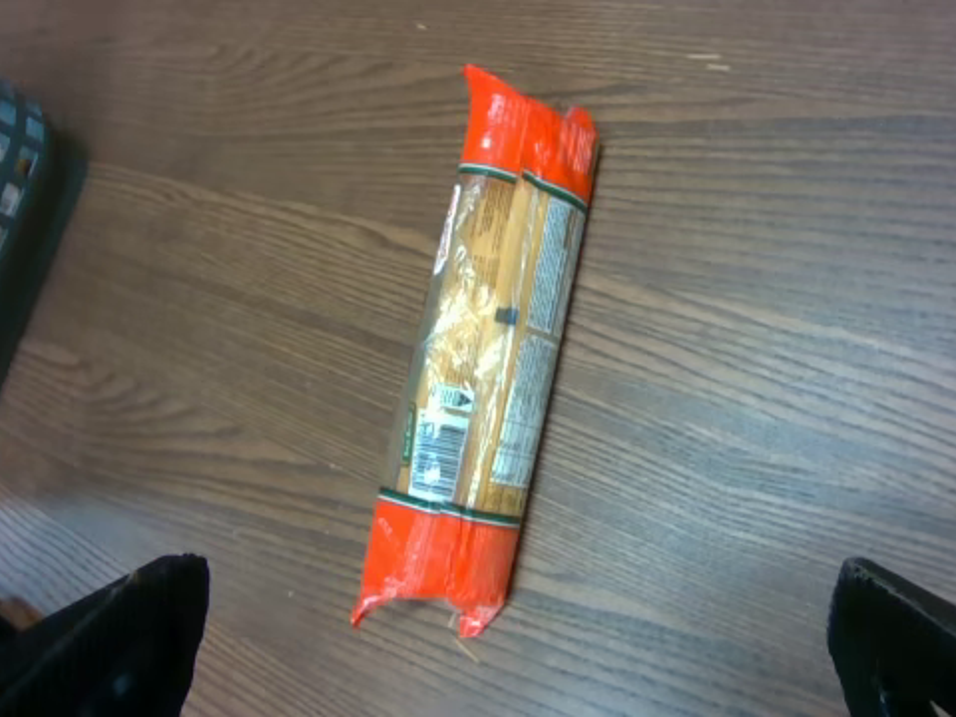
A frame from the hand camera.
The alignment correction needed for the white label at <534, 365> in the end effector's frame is 1.0 centimeters right and 8.0 centimeters down.
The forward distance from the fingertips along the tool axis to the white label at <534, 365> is 24.7 centimeters.
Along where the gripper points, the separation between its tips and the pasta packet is 23.2 centimeters.
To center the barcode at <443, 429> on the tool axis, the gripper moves 3.7 centimeters left and 10.0 centimeters down.
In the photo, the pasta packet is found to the left of the gripper.
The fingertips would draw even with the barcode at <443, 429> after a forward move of 21.3 centimeters.
